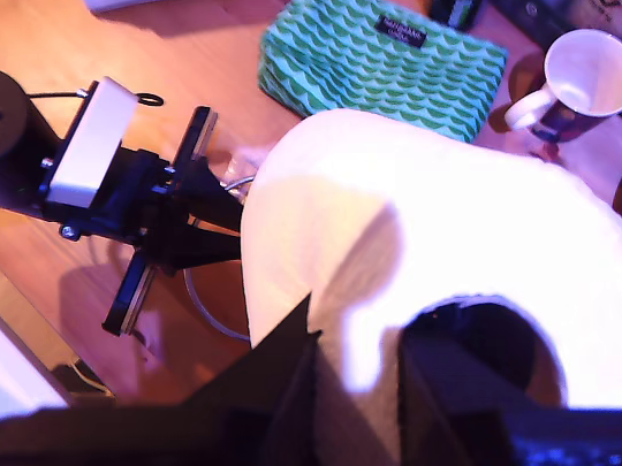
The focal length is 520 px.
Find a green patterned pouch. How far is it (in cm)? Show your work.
Position in the image: (343, 46)
Opposite edges: (273, 23), (485, 119)
Apparent size = √((485 - 273)² + (119 - 23)²) = 233 px
Actual size ≈ 22.4 cm
Distance from the camera = focal length × actual size / apparent size = 520 × 22.4 / 233 = 50.0 cm
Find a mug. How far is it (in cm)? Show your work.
Position in the image: (591, 69)
Opposite edges: (544, 70), (610, 114)
Apparent size = √((610 - 544)² + (114 - 70)²) = 79 px
Actual size ≈ 6.6 cm
Distance from the camera = focal length × actual size / apparent size = 520 × 6.6 / 79 = 43.4 cm
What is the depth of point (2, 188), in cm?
28.1
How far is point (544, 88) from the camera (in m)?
0.459
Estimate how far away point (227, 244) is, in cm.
36.6
